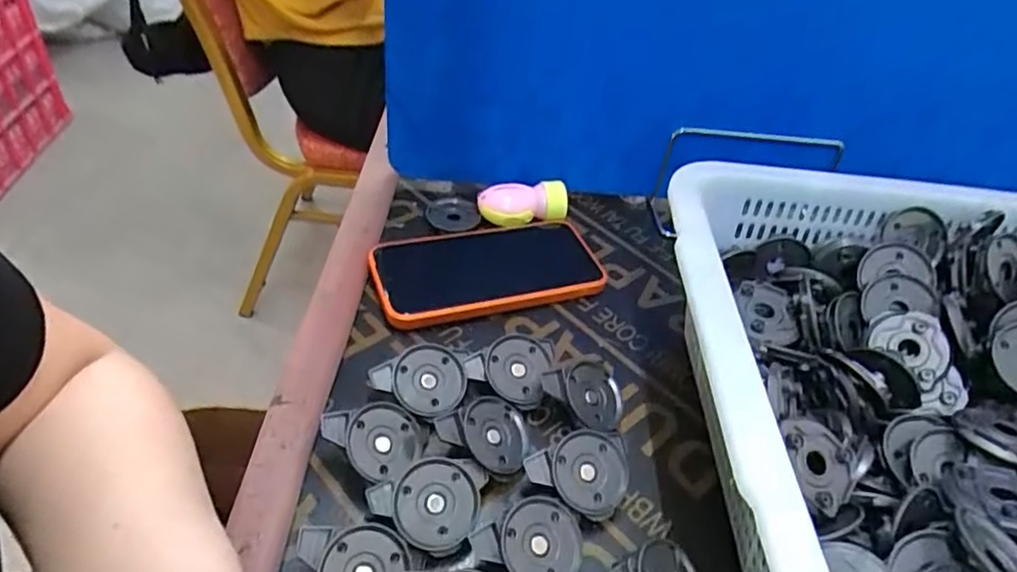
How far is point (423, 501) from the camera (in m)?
0.309
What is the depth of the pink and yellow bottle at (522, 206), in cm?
50.9
